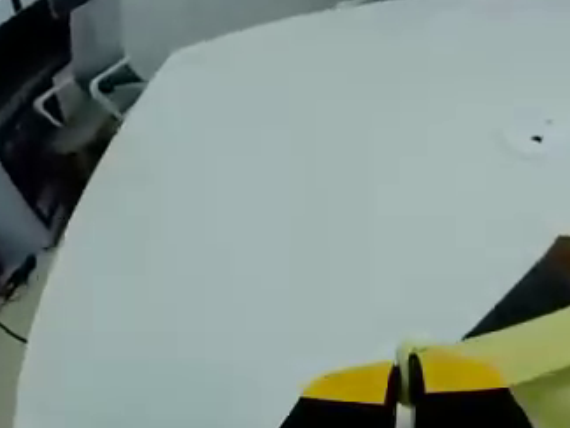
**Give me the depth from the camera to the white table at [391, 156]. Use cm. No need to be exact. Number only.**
30

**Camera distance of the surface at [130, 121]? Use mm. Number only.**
524

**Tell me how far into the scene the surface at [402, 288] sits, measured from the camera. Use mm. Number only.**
212

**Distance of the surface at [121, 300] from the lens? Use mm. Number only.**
270

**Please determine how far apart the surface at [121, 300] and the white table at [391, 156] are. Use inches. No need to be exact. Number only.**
10

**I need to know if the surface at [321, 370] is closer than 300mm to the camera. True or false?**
True

